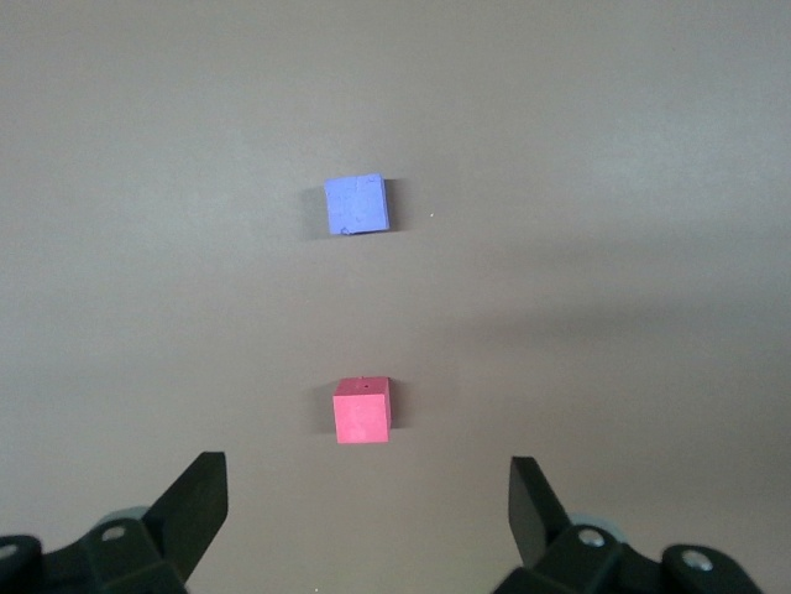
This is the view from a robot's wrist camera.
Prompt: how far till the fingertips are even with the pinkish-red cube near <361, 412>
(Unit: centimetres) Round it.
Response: Close to 38 centimetres.

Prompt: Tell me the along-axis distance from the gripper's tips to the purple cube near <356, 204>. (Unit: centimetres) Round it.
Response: Around 36 centimetres to go.

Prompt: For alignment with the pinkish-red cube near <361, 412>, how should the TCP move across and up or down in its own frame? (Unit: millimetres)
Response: The sideways and vertical offset from the gripper's axis to the pinkish-red cube near <361, 412> is 34 millimetres to the left and 98 millimetres down.

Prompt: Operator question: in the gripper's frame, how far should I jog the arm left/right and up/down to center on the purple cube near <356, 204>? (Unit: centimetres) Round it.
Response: The sideways and vertical offset from the gripper's axis to the purple cube near <356, 204> is 4 centimetres to the left and 14 centimetres up.

